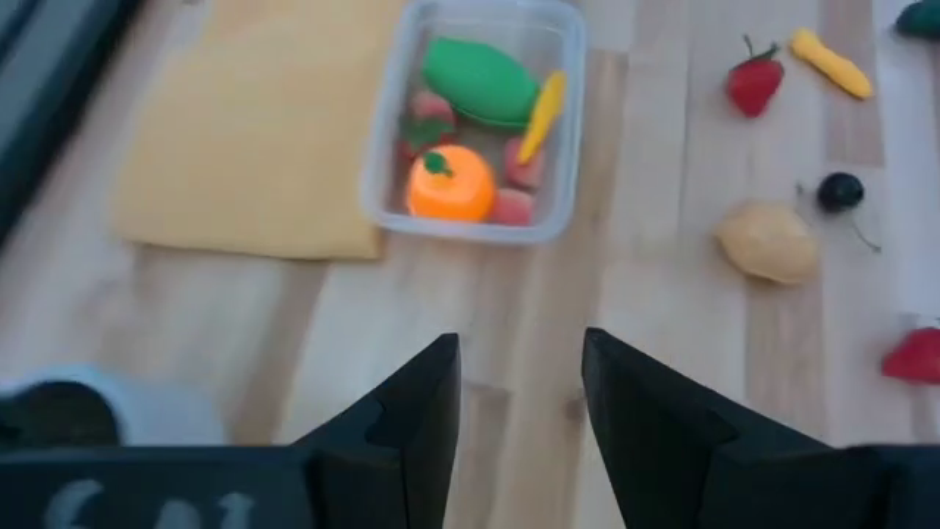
If this image is rotated 90 degrees counterclockwise, would the tan potato end up above or below the gripper?
1: above
2: below
1
Rotate this picture by 180°. Which side is the tan potato on relative to the orange toy fruit @ x=451, y=184, left or right?
1: right
2: left
2
